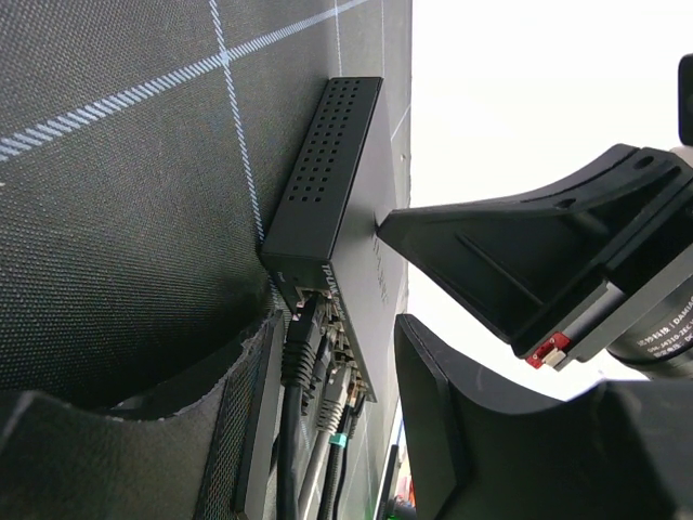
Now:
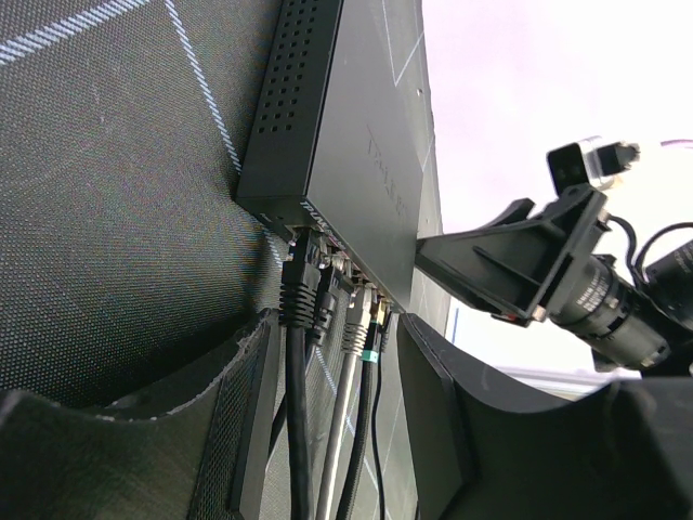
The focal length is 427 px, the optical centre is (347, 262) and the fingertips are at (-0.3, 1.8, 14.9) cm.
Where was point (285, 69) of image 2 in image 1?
[321, 144]
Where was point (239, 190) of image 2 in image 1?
[265, 246]
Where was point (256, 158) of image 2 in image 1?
[283, 222]
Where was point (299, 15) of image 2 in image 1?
[339, 99]
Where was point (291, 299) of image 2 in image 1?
[294, 357]
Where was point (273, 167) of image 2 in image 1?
[297, 229]
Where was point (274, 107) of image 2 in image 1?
[306, 180]
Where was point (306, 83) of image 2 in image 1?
[340, 156]
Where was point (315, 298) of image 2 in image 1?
[314, 361]
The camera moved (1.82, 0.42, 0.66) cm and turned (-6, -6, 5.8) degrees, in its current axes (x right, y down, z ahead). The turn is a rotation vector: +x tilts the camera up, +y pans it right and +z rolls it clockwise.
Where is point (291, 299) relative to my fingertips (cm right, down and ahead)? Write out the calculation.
Match in image 1: (294, 357)
Lens distortion: small
Corrected for the turn = (294, 357) rotated by (6, 6, -5.8) degrees = (347, 313)
Disparity in x = 347 - 291 = 56 px
Pixels from centre = 347 - 347 = 0 px
Depth = (focal length × move right - pixels from centre × move ahead) / disparity = (427 × 1.82 - 0 × 0.66) / 56 = (777.14 - 0) / 56 = 777.14 / 56 = 13.9 cm
Right of the camera = (x - centre x) × depth / focal length = (291 - 347) × 13.9 / 427 = -1.8 cm
Down from the camera = (y - centre y) × depth / focal length = (299 - 262) × 13.9 / 427 = 1.2 cm
Offset = (right, down, depth) - fingertips = (-1.8, 1.2, 13.9) - (-0.3, 1.8, 14.9) = (-1.5, -0.6, -1.0) cm
If I closed now, would that point be between the fingertips? maybe
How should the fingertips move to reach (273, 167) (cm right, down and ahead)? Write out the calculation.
Match in image 1: (297, 229)
Lens distortion: small
Corrected for the turn = (297, 229) rotated by (6, 6, -5.8) degrees = (336, 187)
Disparity in x = 336 - 273 = 63 px
Pixels from centre = 336 - 347 = -11 px
Depth = (focal length × move right - pixels from centre × move ahead) / disparity = (427 × 1.82 - (-11) × 0.66) / 63 = (777.14 - (-7.26)) / 63 = 784.4 / 63 = 12.5 cm
Right of the camera = (x - centre x) × depth / focal length = (273 - 347) × 12.5 / 427 = -2.2 cm
Down from the camera = (y - centre y) × depth / focal length = (167 - 262) × 12.5 / 427 = -2.8 cm
Offset = (right, down, depth) - fingertips = (-2.2, -2.8, 12.5) - (-0.3, 1.8, 14.9) = (-1.9, -4.6, -2.4) cm
If I closed now, would that point be between the fingertips? no
